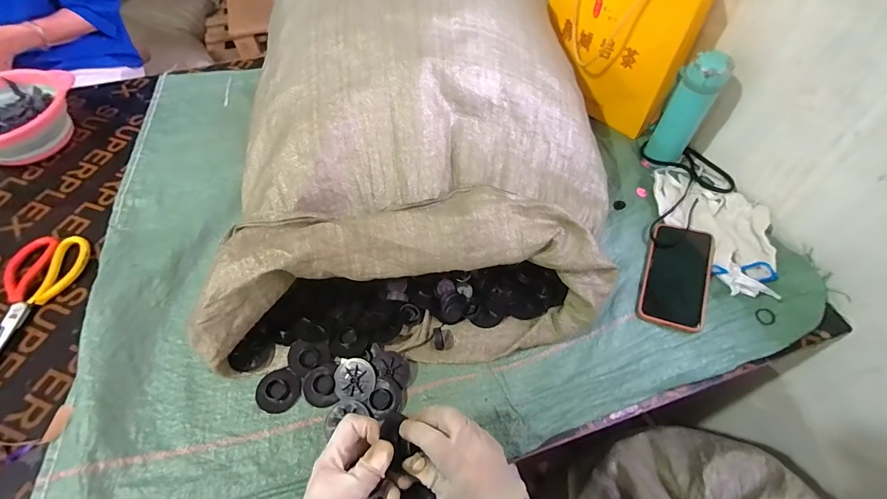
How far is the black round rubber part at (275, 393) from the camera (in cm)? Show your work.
Edges: (278, 369), (278, 413)
Physical span ≈ 5.4 cm
Span in pixels = 413 - 369 = 44 px
Focal length ≈ 400 px
Depth = focal length * physical span / span in pixels = 400 * 5.4 / 44 = 49.1 cm
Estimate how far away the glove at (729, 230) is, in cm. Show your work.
Edges: (659, 168), (781, 299)
Physical span ≈ 26.7 cm
Span in pixels = sqrt((781 - 659)^2 + (299 - 168)^2) = 179 px
Depth = focal length * physical span / span in pixels = 400 * 26.7 / 179 = 59.7 cm
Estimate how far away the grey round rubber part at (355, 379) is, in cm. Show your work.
Edges: (358, 357), (358, 400)
Physical span ≈ 5.2 cm
Span in pixels = 400 - 357 = 43 px
Depth = focal length * physical span / span in pixels = 400 * 5.2 / 43 = 48.4 cm
